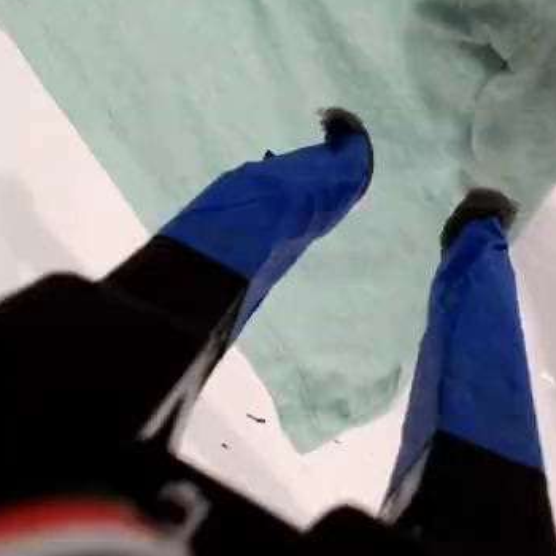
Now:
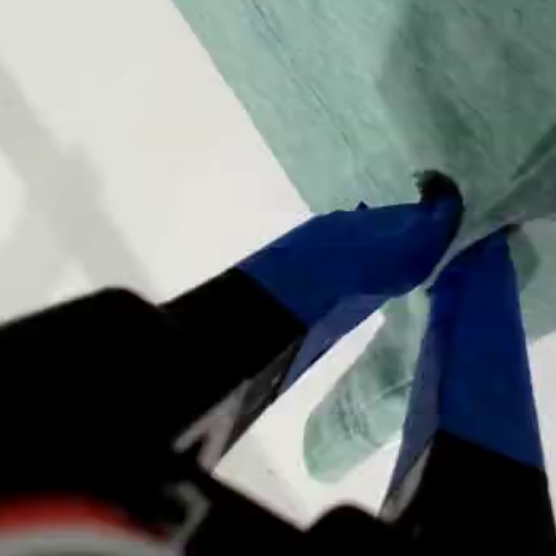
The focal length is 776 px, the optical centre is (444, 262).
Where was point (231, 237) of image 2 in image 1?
[113, 185]
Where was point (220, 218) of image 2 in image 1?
[104, 173]
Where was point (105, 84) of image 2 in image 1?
[18, 102]
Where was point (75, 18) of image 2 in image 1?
out of view
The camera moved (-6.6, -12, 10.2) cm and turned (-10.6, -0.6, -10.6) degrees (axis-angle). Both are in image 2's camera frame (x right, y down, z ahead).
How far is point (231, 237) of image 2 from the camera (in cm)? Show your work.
Match in image 1: (113, 185)
Lens distortion: small
Without the rotation = (113, 185) rotated by (10.6, 0.6, 10.6) degrees = (142, -25)
Shift in y = -25 - 237 = -262 px
Pixels from centre = -25 - 262 = -287 px
Depth = (focal length · move down - pixels from centre · move ahead) / shift = (776 · (-12) - (-287) · 10.2) / (-262) = (-9312 - (-2927.4)) / (-262) = -6384.6 / (-262) = 24.4 cm
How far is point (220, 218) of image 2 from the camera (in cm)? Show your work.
Match in image 1: (104, 173)
Lens distortion: small
Without the rotation = (104, 173) rotated by (10.6, 0.6, 10.6) degrees = (135, -40)
Shift in y = -40 - 218 = -258 px
Pixels from centre = -40 - 262 = -302 px
Depth = (focal length · move down - pixels from centre · move ahead) / shift = (776 · (-12) - (-302) · 10.2) / (-258) = (-9312 - (-3080.4)) / (-258) = -6231.6 / (-258) = 24.2 cm
